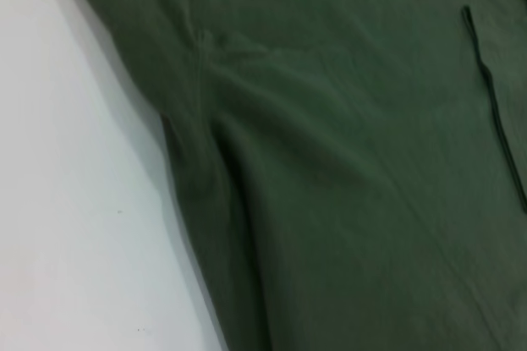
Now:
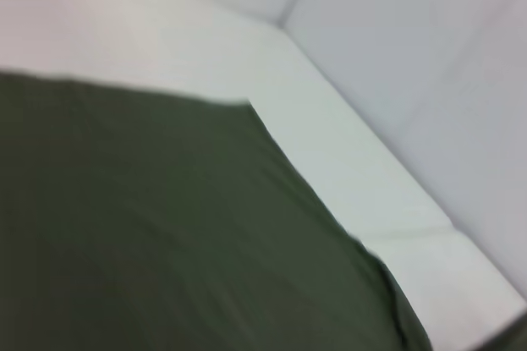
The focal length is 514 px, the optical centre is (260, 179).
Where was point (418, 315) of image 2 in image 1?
out of view
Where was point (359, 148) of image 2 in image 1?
out of view
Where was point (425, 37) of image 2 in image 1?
out of view
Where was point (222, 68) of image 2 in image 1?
out of view
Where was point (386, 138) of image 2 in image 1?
out of view
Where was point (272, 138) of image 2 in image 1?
out of view
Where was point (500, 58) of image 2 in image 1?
out of view
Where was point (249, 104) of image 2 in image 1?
out of view
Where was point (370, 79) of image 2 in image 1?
out of view
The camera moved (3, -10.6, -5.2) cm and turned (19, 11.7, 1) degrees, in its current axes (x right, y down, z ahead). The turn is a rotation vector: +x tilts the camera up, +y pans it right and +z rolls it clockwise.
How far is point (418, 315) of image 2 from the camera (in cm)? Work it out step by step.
Match in image 1: out of view, so can't triangulate
Estimated depth ~ 60.6 cm
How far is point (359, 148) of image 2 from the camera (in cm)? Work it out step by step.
Match in image 1: out of view, so can't triangulate
Estimated depth ~ 90.2 cm
